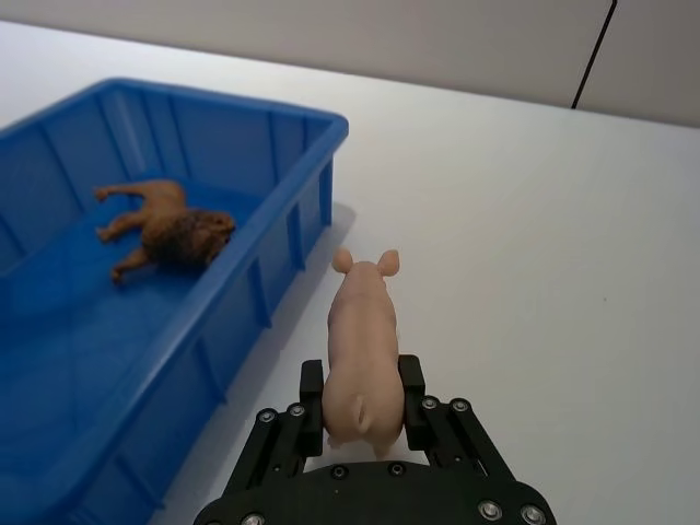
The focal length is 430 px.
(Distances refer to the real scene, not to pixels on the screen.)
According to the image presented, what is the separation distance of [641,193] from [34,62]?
65.5 centimetres

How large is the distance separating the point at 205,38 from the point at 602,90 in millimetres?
473

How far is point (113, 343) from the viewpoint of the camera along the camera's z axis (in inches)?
8.77

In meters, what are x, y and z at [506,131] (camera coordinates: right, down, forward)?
(0.154, -0.128, 0.417)

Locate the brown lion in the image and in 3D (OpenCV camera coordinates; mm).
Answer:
[165,230], at (-104, -19, 245)

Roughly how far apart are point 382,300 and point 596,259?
0.192 meters

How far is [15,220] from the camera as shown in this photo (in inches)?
9.87

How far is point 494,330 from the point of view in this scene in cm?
24.2

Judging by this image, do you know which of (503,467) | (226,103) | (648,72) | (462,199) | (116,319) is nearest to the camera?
(503,467)

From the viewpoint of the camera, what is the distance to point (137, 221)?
9.93 inches

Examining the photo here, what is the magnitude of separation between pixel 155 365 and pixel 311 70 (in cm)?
46.1

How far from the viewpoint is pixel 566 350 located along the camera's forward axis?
0.766 feet

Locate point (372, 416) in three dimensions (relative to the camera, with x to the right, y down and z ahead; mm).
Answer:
(8, 52, 145)

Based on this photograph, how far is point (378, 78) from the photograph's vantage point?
51.4 centimetres

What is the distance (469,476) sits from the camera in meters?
0.107

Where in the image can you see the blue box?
(296,219)

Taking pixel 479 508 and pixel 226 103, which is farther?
pixel 226 103

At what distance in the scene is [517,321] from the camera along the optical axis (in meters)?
0.248

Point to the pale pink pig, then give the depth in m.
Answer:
(361, 340), 0.160 m

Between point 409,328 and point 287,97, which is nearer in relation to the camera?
point 409,328
